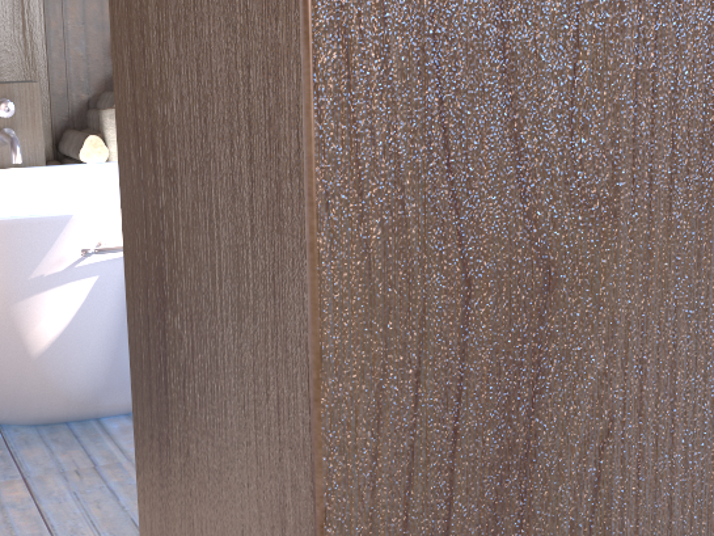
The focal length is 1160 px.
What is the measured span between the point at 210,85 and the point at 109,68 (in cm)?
551

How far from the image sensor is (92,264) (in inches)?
123

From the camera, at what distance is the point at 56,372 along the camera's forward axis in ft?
10.6

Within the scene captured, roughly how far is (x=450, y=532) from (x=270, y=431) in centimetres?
7

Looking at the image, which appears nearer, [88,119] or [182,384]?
[182,384]

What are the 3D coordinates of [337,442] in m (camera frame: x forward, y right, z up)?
(0.37, -0.01, -0.05)

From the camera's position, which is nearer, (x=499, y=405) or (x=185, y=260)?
(x=499, y=405)

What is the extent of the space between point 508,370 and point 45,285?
284 centimetres

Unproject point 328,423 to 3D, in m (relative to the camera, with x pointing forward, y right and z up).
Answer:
(0.36, -0.01, -0.05)

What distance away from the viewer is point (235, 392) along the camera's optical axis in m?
0.44

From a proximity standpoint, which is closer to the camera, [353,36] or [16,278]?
[353,36]

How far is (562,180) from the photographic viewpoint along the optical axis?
384mm

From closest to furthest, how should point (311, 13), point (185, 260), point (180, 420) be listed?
point (311, 13) < point (185, 260) < point (180, 420)

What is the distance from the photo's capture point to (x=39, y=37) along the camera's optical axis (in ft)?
17.9

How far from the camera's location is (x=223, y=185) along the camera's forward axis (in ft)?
1.39

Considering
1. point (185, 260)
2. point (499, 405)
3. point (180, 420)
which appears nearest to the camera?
point (499, 405)

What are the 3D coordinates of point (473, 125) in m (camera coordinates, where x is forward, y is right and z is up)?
(0.37, 0.04, 0.04)

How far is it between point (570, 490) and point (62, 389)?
300cm

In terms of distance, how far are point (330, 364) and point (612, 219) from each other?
0.11 m

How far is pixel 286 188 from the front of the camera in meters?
0.36

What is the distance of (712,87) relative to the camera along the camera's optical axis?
0.40 meters

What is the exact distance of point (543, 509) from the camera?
405 mm

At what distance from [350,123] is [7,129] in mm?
3984
